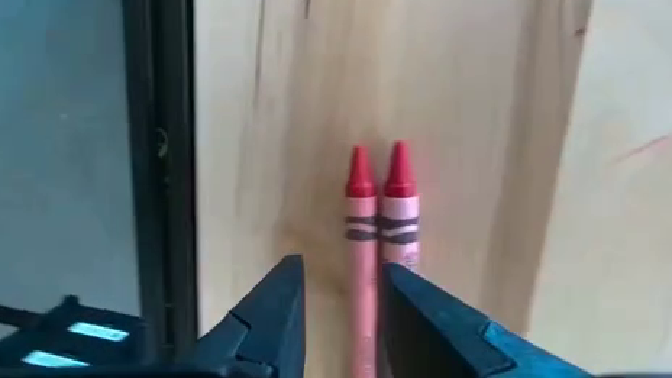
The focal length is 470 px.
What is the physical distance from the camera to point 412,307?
0.272 feet

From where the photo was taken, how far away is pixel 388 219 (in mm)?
123

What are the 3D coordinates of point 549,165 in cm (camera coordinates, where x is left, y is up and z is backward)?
(-5.2, 0.6, -11.7)

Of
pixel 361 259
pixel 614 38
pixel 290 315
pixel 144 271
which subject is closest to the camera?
pixel 290 315

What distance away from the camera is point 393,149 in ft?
0.405

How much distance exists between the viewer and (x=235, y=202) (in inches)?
5.45

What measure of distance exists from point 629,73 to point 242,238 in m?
0.107

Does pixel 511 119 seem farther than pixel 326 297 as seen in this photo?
No

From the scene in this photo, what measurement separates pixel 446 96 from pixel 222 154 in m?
0.064

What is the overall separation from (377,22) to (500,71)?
3.2 cm

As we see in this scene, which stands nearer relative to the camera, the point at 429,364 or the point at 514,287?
the point at 429,364

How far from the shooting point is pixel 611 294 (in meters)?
0.121

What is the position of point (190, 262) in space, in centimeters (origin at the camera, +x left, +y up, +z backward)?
(4.6, -2.4, -14.7)

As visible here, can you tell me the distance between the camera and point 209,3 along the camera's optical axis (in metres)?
0.126

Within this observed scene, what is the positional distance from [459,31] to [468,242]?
0.175 feet

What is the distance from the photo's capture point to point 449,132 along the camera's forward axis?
120 millimetres

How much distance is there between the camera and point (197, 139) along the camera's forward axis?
0.447ft

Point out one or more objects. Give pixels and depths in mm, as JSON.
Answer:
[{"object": "black frame rail", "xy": [157, 155], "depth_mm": 139}]
